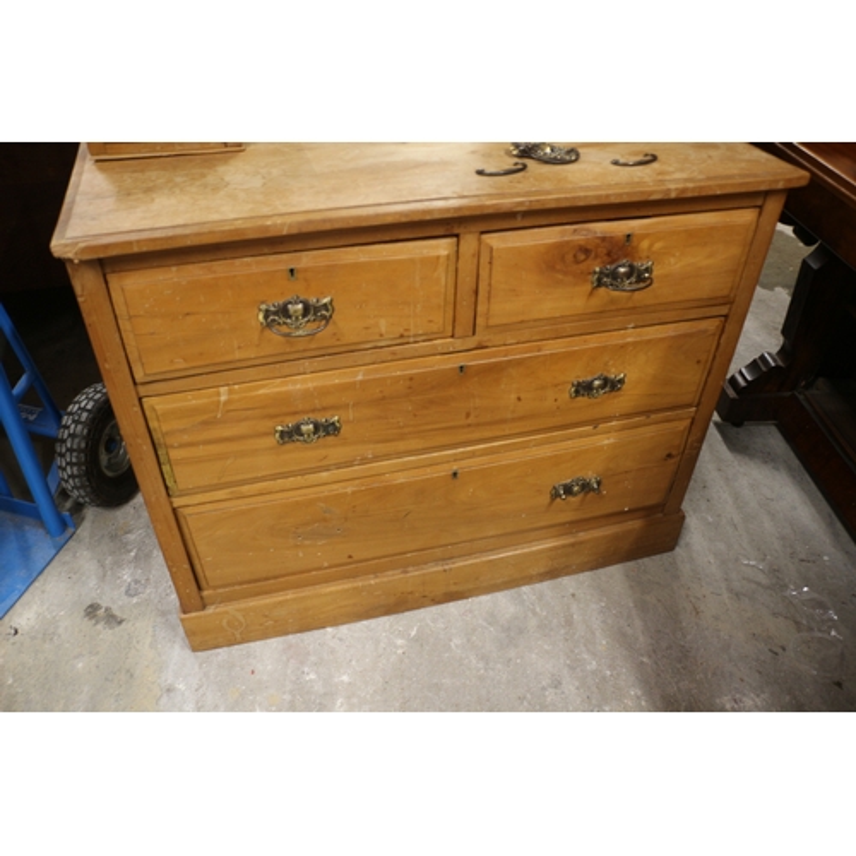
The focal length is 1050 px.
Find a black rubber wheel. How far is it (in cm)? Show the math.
Location: (95, 452)
Edge pixels: (83, 391), (105, 505)
Size in the image = sqrt((105 - 83)**2 + (505 - 391)**2) = 116 px
True size ~ 23.3 cm
Depth = focal length * true size / size in the image = 1050 * 23.3 / 116 = 210.9 cm
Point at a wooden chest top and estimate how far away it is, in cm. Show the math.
Location: (370, 189)
Edge pixels: (62, 214), (802, 173)
Size in the image = sqrt((802 - 62)**2 + (214 - 173)**2) = 741 px
True size ~ 109.9 cm
Depth = focal length * true size / size in the image = 1050 * 109.9 / 741 = 155.7 cm
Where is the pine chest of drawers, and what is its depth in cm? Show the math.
Location: (411, 360)
Edge pixels: (113, 401), (745, 314)
Size in the image = sqrt((745 - 113)**2 + (401 - 314)**2) = 638 px
True size ~ 101.6 cm
Depth = focal length * true size / size in the image = 1050 * 101.6 / 638 = 167.2 cm
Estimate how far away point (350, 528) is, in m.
1.857
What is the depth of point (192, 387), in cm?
159.7
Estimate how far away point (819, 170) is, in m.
1.796
